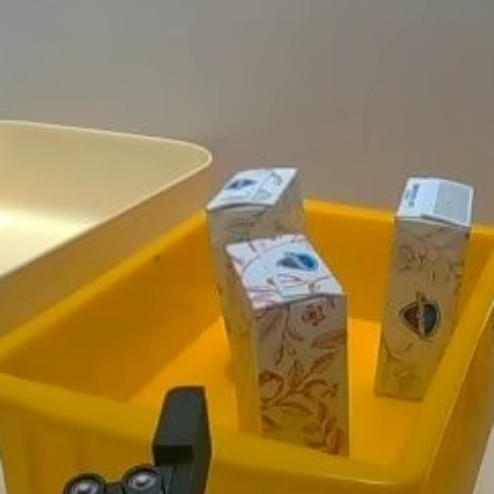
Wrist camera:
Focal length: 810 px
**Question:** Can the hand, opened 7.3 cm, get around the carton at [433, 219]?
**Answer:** Yes.

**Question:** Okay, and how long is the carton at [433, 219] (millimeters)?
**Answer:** 112 mm.

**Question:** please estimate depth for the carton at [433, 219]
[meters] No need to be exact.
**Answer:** 0.37 m.

